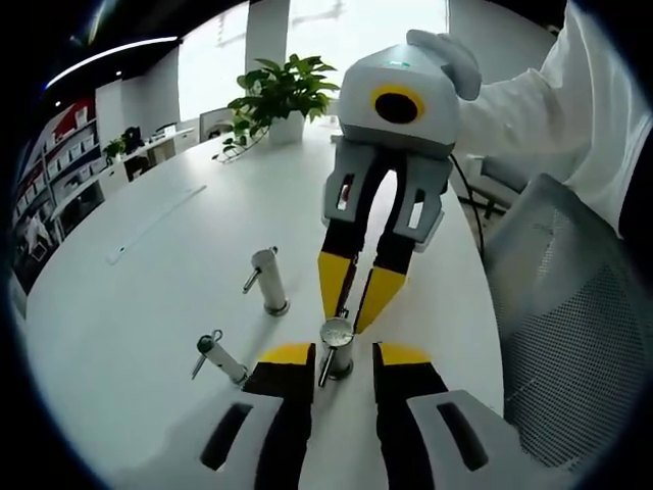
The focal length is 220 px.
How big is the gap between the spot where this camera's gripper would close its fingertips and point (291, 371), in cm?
4.1

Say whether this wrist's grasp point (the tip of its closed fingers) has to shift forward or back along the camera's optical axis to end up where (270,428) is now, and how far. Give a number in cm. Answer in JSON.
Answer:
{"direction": "back", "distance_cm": 6.8}

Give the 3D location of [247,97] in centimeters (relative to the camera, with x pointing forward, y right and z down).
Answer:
(54.5, -31.5, -51.2)

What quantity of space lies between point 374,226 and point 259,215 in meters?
0.183

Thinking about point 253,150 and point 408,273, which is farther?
point 253,150

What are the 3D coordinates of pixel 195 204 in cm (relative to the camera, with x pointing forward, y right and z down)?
(36.1, -29.6, -9.1)

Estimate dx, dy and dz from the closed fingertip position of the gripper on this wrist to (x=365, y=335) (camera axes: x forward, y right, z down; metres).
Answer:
(0.068, 0.019, 0.019)

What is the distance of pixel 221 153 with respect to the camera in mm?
666

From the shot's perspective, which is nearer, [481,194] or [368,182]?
[368,182]

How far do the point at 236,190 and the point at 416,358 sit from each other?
17.37 inches

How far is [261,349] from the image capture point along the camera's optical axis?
0.166m

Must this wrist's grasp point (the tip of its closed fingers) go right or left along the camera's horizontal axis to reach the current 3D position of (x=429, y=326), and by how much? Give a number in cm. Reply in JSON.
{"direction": "right", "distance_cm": 8.3}

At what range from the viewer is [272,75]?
1.814 ft

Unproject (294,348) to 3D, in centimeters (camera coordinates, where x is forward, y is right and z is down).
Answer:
(10.2, -2.4, 5.1)

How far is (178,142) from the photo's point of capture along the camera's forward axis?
201.2cm

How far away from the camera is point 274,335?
17.8 centimetres

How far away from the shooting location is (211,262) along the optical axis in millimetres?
242

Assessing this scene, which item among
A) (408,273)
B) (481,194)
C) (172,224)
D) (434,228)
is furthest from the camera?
(481,194)

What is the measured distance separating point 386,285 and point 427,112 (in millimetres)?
102

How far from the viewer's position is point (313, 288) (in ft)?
0.732

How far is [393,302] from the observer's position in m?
0.213

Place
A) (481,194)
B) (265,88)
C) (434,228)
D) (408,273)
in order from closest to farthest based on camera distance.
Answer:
1. (434,228)
2. (408,273)
3. (265,88)
4. (481,194)

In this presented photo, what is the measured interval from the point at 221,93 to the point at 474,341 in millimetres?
3639

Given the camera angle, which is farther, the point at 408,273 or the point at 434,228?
the point at 408,273

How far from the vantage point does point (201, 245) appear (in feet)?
0.872

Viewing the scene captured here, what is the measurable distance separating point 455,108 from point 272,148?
71.7 cm

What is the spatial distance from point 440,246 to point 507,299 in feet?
0.411
